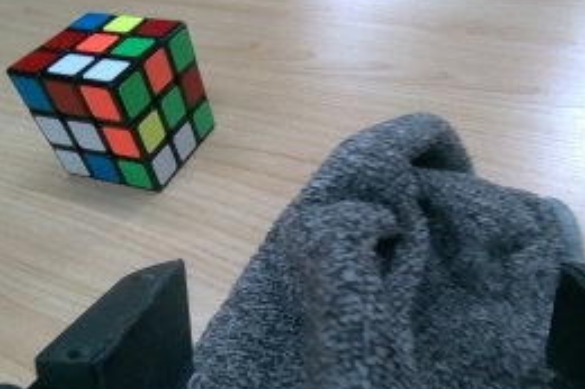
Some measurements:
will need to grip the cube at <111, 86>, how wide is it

7.8 centimeters

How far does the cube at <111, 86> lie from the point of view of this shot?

19.4 centimeters

